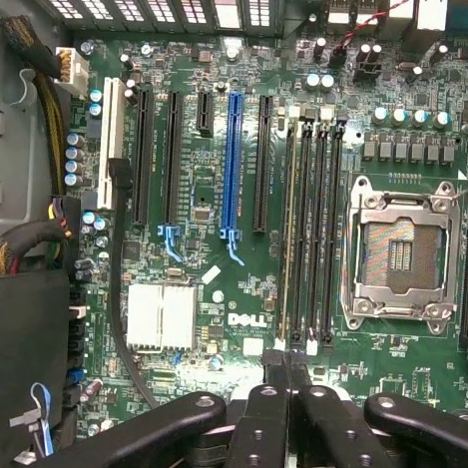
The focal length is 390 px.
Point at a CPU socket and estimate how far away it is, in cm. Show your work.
Position in the image: (403, 234)
Edge pixels: (397, 319), (404, 192)
Apparent size = √((404 − 397)² + (319 − 192)²) = 127 px
Real size ≈ 8.5 cm
Depth = focal length × real size ÷ apparent size = 390 × 8.5 ÷ 127 = 26.1 cm
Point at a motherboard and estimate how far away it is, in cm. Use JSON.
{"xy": [296, 223], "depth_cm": 26.6}
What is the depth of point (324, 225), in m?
0.265
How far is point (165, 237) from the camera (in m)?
0.261
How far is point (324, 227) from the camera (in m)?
0.265
